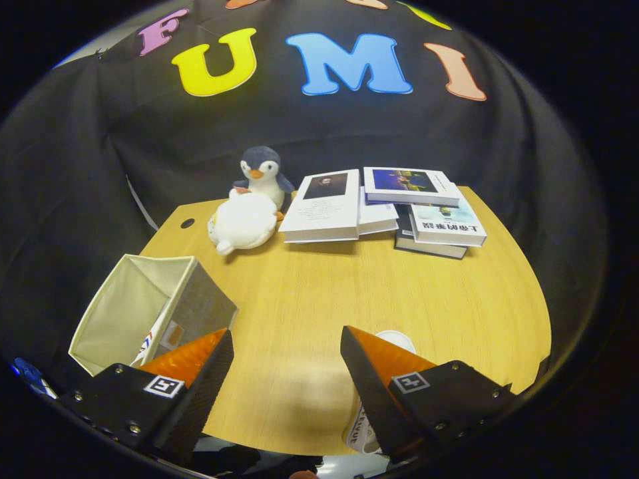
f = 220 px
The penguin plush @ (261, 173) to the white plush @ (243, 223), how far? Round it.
16 cm
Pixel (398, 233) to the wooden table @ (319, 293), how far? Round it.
22 cm
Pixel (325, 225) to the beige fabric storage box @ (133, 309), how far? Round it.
44 cm
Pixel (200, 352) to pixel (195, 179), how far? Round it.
88 cm
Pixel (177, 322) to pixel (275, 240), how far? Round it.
35 cm
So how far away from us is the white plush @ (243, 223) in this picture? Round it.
47 cm
